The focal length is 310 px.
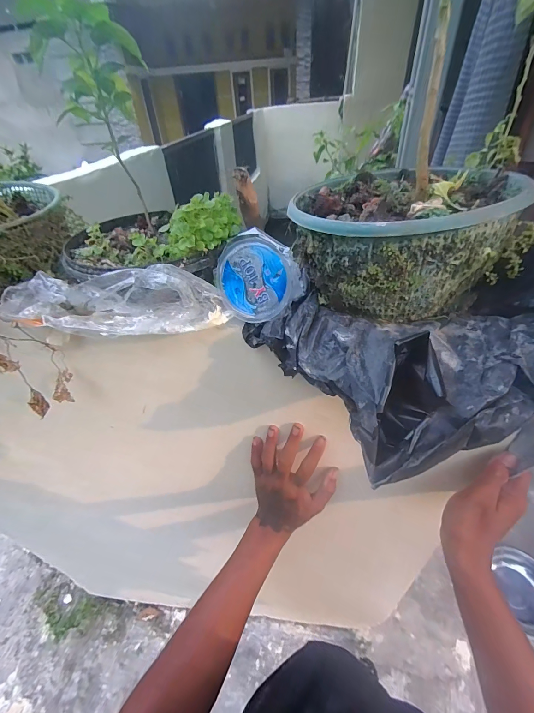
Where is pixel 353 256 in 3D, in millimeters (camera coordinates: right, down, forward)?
(66, -76, 237)

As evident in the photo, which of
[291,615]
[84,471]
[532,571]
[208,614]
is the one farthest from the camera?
[291,615]

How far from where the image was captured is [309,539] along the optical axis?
1.299 metres

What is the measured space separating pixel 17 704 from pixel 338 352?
214.6cm

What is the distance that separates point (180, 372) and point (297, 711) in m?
0.489

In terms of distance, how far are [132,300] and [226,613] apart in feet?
1.289

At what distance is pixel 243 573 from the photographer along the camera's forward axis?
416 millimetres

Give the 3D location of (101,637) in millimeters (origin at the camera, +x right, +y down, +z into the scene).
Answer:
(-757, 1282, 1445)

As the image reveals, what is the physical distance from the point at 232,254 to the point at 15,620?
2.296 meters

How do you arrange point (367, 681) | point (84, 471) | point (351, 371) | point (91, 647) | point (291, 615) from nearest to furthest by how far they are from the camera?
point (351, 371)
point (367, 681)
point (84, 471)
point (291, 615)
point (91, 647)

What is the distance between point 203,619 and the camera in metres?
0.387

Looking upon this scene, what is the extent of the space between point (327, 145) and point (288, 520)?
4.885ft

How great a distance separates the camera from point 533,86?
2.313 ft

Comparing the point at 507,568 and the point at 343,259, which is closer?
the point at 343,259

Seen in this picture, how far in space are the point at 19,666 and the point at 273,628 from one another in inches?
48.73

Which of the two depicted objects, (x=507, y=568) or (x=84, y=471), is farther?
(x=507, y=568)

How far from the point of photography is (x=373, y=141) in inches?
59.45

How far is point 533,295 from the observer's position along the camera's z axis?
0.765ft

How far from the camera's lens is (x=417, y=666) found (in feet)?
3.321

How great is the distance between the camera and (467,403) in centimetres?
20.9

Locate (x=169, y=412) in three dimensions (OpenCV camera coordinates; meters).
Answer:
(-0.138, 0.079, 0.444)

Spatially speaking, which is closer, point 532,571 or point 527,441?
point 527,441

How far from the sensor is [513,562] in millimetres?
1082
